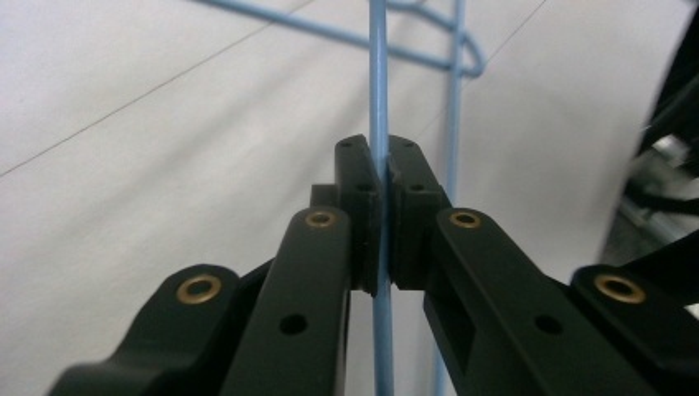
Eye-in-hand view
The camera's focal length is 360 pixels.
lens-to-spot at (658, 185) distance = 120.9 centimeters
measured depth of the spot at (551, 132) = 21.0 centimeters
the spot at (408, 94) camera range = 18.7 centimeters
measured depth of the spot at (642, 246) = 111.9 centimeters
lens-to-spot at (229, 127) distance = 14.9 centimeters
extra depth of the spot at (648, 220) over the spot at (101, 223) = 104.5 centimeters
